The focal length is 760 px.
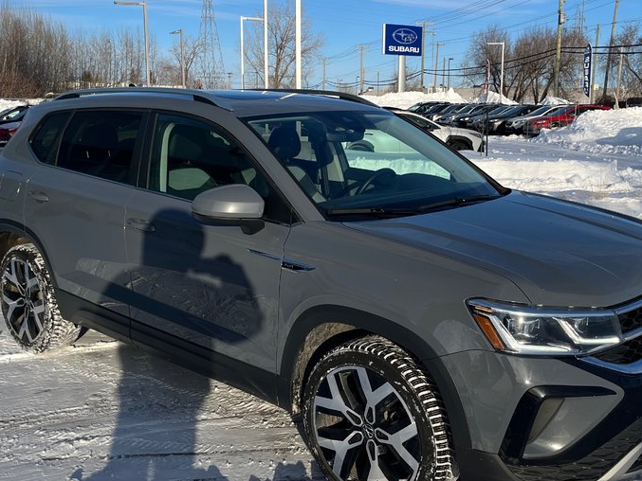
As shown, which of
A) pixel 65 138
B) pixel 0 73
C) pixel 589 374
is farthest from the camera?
pixel 0 73

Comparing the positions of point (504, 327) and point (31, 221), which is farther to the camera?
point (31, 221)

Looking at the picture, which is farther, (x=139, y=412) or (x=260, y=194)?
(x=139, y=412)

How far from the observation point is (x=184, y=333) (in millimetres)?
4081

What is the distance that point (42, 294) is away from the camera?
16.8 feet

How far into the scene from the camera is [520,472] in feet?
9.55

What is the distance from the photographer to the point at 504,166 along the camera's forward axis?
17311 mm

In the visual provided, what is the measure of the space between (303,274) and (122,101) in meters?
2.06

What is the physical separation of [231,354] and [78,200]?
63.3 inches

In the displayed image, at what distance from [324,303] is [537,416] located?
1.01 meters

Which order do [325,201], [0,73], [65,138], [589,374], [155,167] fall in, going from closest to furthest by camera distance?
[589,374]
[325,201]
[155,167]
[65,138]
[0,73]

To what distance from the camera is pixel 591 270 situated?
10.1 feet

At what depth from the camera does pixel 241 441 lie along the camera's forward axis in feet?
13.3

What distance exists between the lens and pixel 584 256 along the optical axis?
323 cm

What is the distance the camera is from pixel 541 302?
9.41 feet

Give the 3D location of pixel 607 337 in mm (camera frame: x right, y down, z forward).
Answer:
(1101, 374, 2909)

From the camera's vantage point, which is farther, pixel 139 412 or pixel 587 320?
pixel 139 412

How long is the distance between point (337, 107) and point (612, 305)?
227 centimetres

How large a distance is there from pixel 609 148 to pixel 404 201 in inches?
1019

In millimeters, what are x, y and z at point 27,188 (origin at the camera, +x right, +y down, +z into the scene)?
(-1992, -350, 5226)

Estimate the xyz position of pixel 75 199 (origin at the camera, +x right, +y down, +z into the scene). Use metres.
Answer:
(-1.52, -0.26, 4.77)

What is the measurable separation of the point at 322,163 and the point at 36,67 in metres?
68.5

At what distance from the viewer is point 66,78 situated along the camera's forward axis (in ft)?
226
